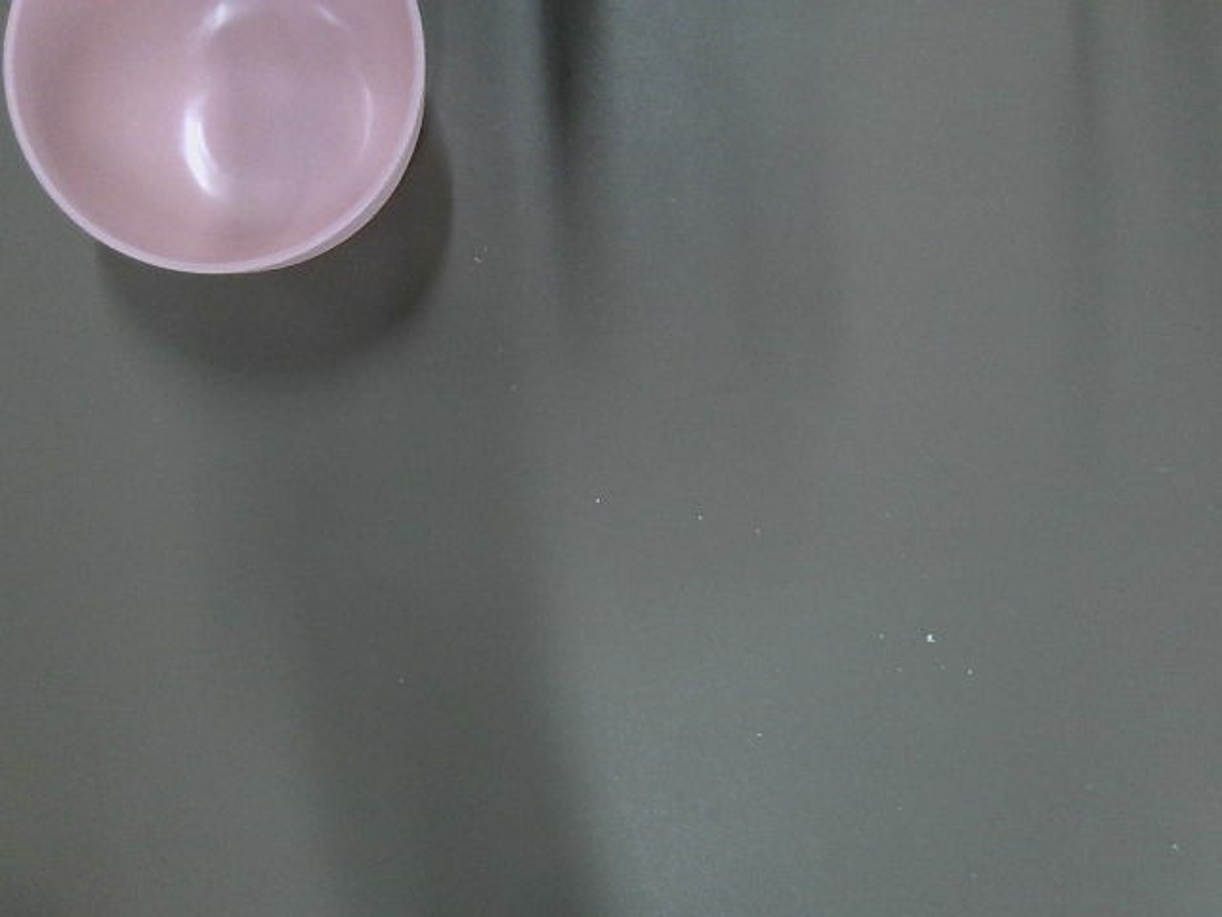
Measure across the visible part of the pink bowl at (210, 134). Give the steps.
Real size ≈ 13.0 cm
Edge pixels: (18, 136), (417, 136)
Size in pixels = 417 - 18 = 399 px
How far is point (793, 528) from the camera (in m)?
0.339
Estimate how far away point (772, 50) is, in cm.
33.8
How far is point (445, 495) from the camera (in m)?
0.339
